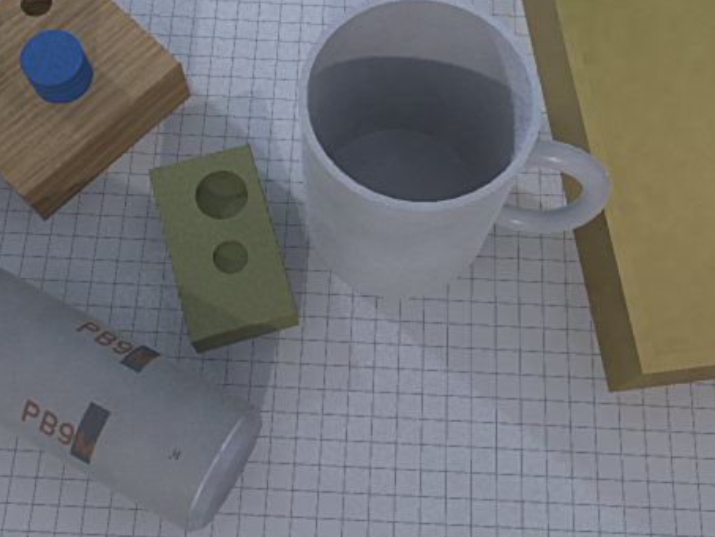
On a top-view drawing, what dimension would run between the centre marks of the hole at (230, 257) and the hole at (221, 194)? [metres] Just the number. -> 0.028
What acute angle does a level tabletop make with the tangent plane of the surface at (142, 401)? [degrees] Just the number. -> 13
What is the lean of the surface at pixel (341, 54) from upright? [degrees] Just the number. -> 0
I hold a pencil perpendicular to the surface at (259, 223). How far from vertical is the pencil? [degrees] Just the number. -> 0
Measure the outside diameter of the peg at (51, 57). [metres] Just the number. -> 0.026
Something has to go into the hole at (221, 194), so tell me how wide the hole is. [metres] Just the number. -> 0.023
